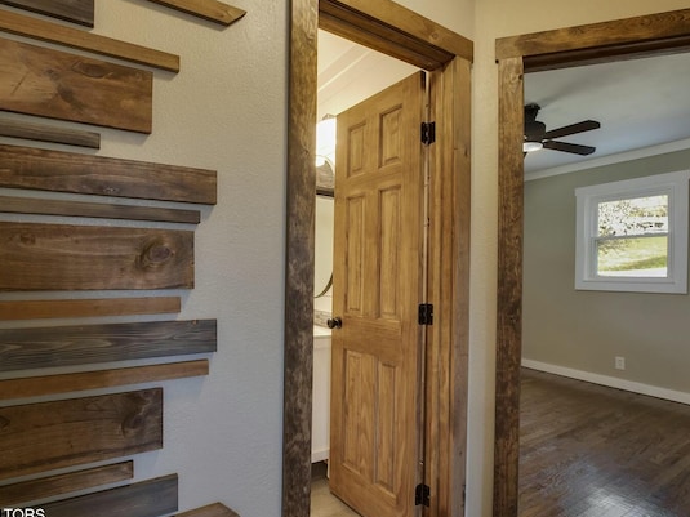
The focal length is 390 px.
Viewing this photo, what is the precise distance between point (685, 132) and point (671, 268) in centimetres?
129

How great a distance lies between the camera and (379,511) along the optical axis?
1905 millimetres

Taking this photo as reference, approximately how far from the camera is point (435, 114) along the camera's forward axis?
1758 millimetres

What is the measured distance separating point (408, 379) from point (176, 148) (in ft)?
4.45

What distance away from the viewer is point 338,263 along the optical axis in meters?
2.30

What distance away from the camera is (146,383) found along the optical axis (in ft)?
3.36

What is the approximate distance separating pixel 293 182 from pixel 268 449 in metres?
0.84

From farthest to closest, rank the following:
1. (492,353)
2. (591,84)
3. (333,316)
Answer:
1. (591,84)
2. (333,316)
3. (492,353)

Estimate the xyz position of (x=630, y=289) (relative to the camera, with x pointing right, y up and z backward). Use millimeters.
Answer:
(3022, -332, -4192)

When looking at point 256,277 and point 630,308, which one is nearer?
point 256,277

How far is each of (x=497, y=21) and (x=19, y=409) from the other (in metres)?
2.16

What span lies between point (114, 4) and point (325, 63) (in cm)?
164

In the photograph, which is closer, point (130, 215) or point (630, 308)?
point (130, 215)

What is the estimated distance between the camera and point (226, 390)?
1.14m

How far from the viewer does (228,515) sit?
1.10m

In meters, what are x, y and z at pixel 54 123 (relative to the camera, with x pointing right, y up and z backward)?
(-0.70, 0.32, -0.94)

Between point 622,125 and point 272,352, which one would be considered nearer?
point 272,352

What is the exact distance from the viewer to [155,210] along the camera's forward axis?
1040 millimetres

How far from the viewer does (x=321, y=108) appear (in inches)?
109

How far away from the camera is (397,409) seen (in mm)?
1859

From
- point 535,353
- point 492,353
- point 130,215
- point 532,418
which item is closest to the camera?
point 130,215

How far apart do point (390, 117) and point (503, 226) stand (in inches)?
30.8

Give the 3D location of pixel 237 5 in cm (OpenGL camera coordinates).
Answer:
(-32, 76, -118)
